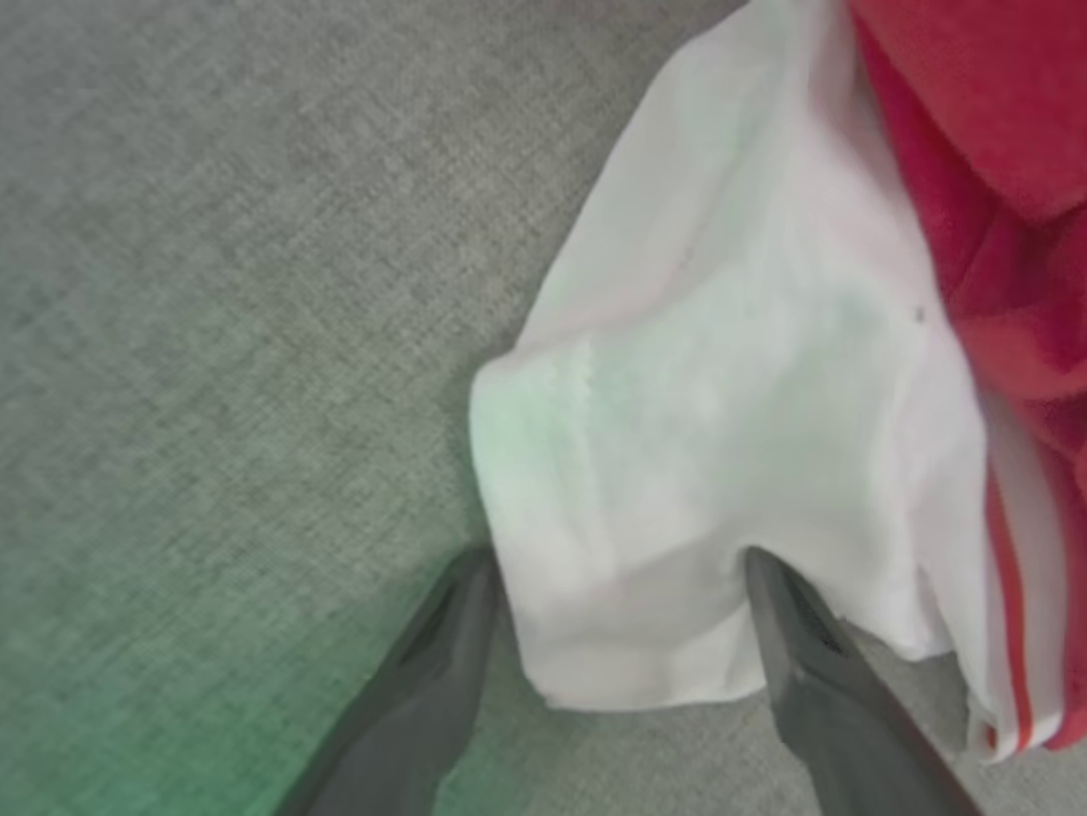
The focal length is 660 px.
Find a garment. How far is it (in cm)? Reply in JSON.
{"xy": [724, 405], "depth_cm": 8.7}
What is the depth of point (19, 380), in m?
0.07
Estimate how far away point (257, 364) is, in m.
0.08
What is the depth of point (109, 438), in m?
0.08
